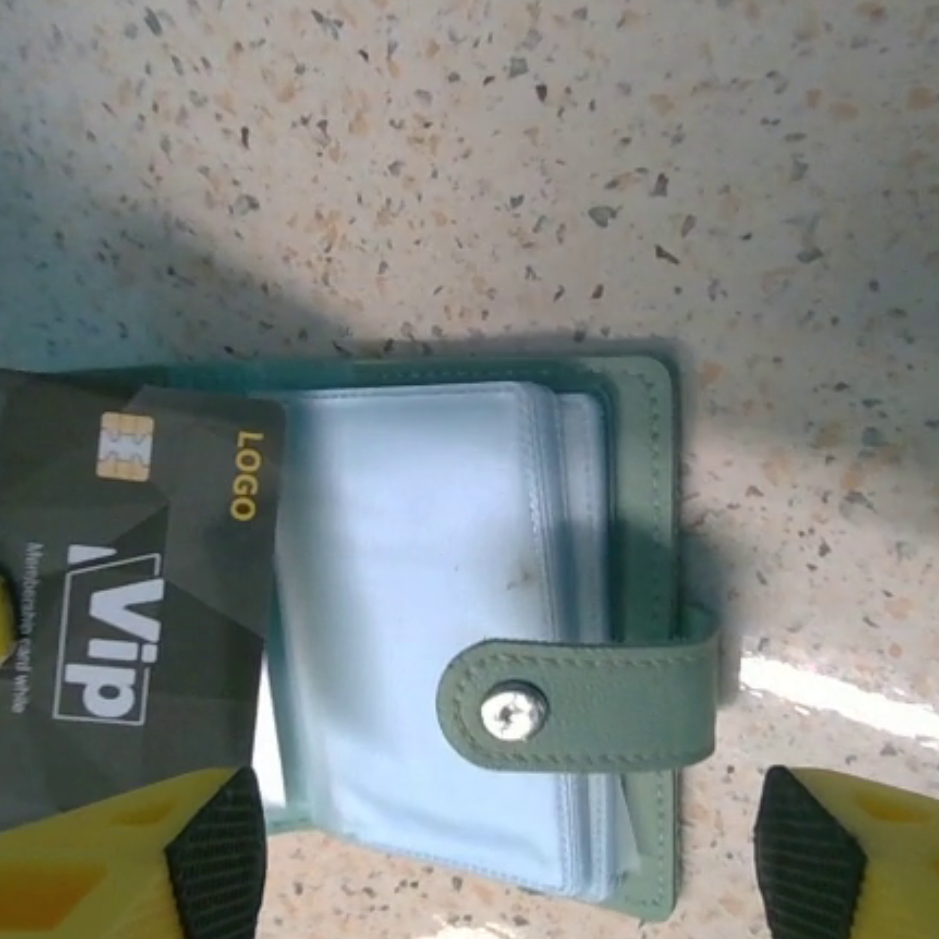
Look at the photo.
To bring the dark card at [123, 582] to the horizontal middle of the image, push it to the right.
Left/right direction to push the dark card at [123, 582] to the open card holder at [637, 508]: right.
